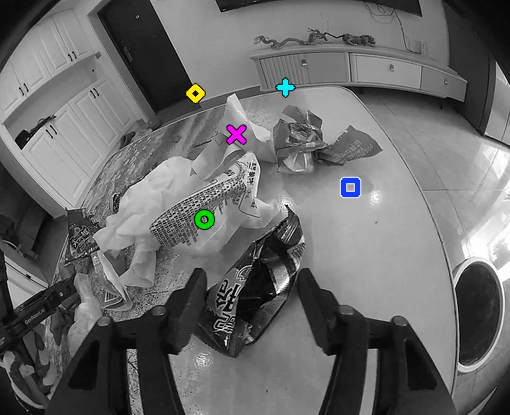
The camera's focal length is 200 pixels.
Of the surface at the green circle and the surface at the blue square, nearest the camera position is the surface at the green circle.
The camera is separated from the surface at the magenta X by eighteen centimetres.
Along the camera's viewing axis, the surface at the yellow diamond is one hundred ninety-six centimetres out.
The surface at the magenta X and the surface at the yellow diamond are two hundred forty-one centimetres apart.
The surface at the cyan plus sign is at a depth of one hundred nine centimetres.
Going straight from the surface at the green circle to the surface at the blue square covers twelve centimetres.
